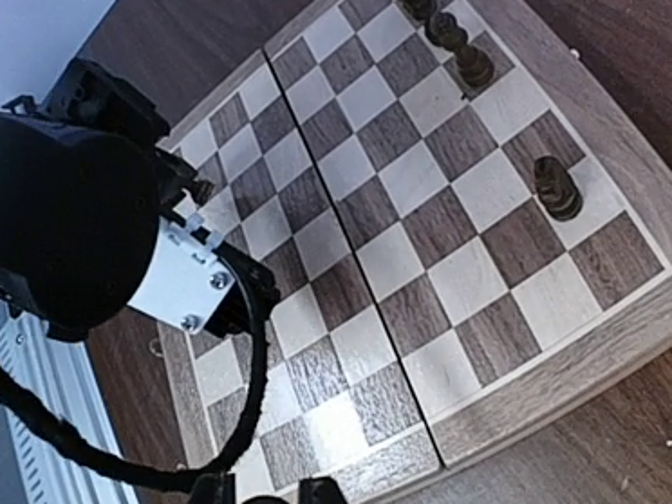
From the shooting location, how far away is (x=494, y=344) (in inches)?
9.99

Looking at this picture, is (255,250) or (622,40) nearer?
(622,40)

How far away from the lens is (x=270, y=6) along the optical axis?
444mm

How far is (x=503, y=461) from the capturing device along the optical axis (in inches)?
10.26

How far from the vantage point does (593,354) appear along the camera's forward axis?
22.9 centimetres

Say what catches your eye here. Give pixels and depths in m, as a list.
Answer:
- board [609,293]: 0.231 m

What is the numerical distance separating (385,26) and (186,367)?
0.231m

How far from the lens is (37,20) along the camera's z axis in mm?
632

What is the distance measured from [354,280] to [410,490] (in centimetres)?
10.5

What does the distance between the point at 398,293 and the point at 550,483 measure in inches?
4.43

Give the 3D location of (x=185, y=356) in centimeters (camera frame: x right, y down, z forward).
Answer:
(-8.8, 6.3, 35.5)

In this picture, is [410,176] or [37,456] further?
[37,456]

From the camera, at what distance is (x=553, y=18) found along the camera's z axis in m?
0.304

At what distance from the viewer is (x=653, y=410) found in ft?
0.754

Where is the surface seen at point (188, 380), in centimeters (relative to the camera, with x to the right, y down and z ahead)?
(-8.5, 7.6, 34.9)

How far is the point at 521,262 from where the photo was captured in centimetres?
25.7

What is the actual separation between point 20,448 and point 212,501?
0.479 m

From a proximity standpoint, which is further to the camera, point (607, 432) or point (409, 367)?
point (409, 367)
